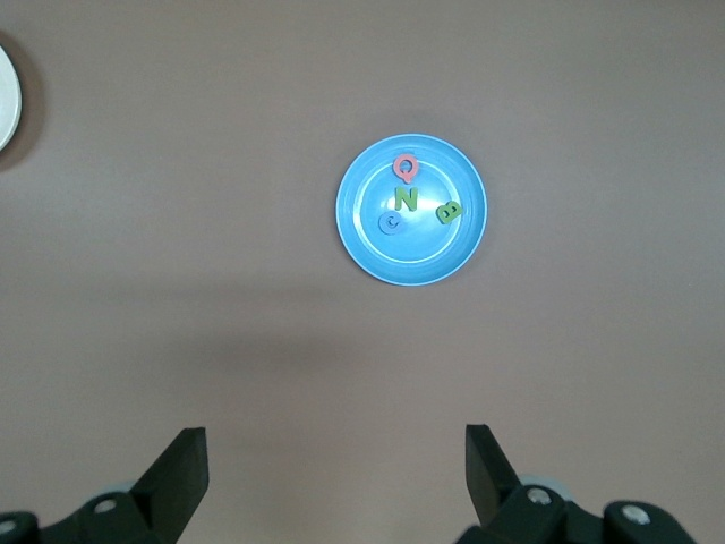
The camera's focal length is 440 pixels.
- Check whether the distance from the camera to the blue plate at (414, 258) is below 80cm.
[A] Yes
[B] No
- [A]
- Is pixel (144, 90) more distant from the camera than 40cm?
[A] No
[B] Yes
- [B]
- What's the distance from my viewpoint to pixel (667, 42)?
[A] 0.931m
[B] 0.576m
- [B]
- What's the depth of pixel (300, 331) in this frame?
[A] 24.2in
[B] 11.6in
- [A]
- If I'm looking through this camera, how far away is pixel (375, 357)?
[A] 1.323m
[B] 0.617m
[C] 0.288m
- [B]
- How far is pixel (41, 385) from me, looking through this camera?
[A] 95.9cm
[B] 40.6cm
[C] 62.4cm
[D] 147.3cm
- [C]
